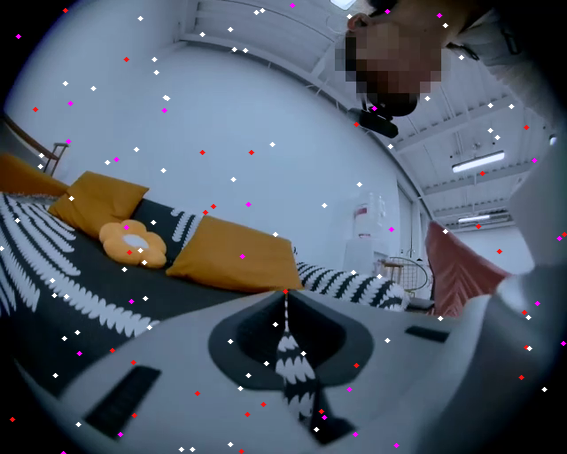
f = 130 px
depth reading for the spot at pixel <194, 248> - 18.3 in.
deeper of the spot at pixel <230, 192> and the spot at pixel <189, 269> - The spot at pixel <230, 192>.
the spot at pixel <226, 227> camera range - 24.2 in.
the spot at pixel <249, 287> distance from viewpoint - 17.9 in.
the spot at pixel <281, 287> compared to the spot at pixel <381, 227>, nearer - The spot at pixel <281, 287>.
